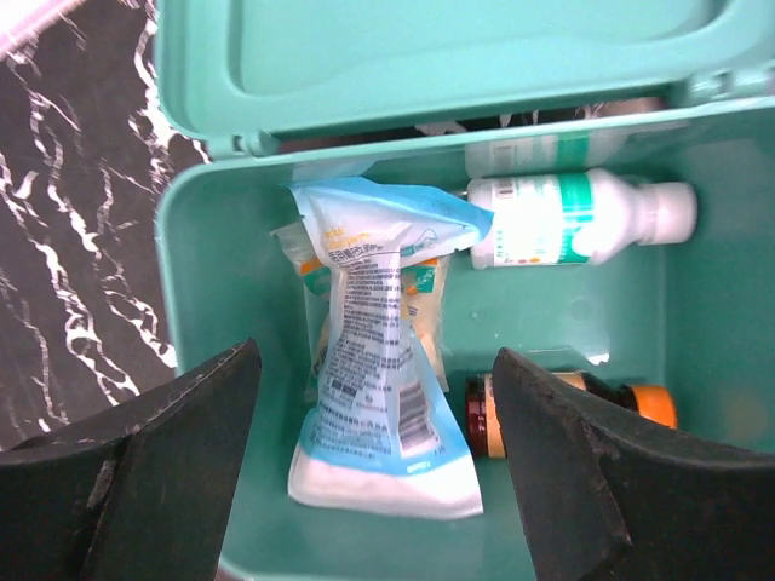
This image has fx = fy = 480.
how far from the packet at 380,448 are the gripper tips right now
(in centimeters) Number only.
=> 6.3
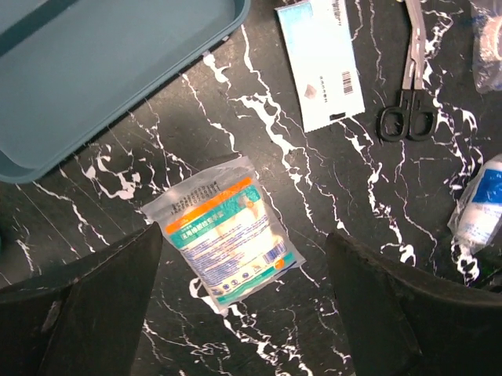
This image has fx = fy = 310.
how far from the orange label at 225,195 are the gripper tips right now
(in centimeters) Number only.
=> 10.1
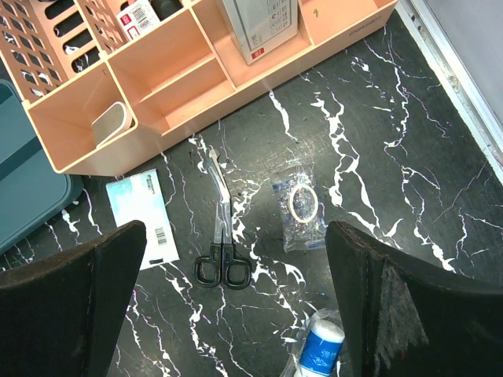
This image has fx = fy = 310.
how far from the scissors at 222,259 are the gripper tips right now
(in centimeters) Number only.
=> 18.4
